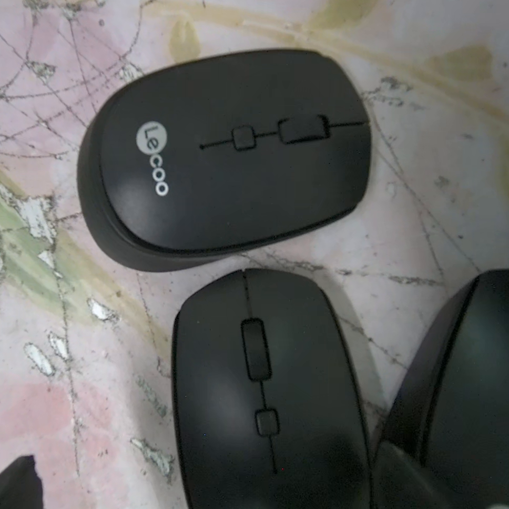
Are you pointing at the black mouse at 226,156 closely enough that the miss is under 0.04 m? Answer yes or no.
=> No
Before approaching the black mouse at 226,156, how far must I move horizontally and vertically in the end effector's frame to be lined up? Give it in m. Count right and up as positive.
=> (0.005, 0.070)
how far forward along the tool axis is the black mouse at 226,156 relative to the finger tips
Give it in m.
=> 0.043
